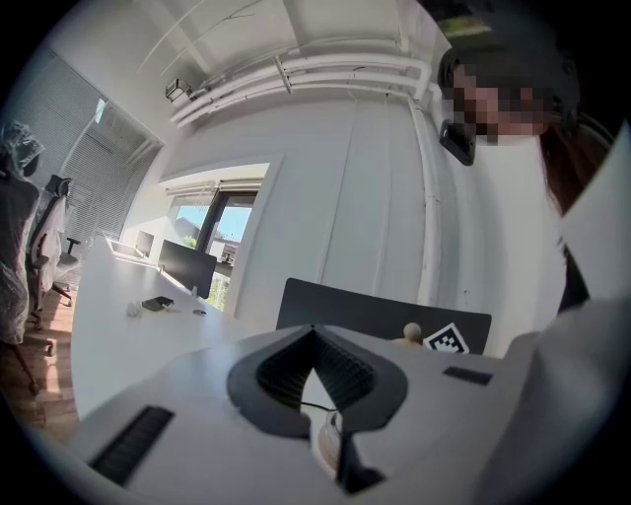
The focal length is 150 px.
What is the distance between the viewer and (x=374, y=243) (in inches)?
29.48

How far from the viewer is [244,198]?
1.36 meters

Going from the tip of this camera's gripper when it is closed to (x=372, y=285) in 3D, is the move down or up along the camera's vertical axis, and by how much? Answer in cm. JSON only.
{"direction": "down", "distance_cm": 11.6}

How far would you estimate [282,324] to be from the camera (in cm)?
52.0

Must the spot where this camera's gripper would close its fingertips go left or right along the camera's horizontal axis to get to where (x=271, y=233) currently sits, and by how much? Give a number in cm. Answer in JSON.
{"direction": "left", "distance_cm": 26.8}

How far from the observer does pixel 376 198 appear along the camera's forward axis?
797mm

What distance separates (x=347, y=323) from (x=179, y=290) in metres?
0.91

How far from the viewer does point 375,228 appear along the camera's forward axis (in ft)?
2.51

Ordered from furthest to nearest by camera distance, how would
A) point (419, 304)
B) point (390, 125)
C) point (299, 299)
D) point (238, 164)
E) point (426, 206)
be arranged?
point (238, 164)
point (390, 125)
point (426, 206)
point (419, 304)
point (299, 299)

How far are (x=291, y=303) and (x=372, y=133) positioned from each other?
1.26 m

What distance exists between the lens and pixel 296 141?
1.03m

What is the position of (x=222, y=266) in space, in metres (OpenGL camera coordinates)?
(-0.825, -0.134, -1.210)

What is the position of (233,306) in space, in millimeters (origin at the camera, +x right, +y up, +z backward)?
(-491, -330, -807)

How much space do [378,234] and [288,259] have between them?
51.2 centimetres

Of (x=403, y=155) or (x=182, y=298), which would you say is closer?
(x=182, y=298)

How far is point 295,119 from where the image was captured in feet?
3.64

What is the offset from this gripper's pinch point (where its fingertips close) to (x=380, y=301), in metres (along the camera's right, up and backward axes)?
(0.206, -0.108, -0.336)

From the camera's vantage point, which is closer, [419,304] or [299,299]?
[299,299]

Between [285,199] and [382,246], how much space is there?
647mm

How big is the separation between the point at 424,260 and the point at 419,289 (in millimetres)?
141

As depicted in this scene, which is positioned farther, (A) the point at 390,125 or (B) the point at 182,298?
(A) the point at 390,125

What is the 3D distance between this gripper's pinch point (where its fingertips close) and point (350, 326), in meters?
0.41

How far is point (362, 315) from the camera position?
45.3 centimetres

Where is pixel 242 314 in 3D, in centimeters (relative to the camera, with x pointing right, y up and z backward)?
(-43.4, -37.6, -80.7)

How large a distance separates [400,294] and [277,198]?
36.16 inches

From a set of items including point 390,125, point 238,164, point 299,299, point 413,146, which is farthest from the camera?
point 238,164

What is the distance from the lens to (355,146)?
0.90m
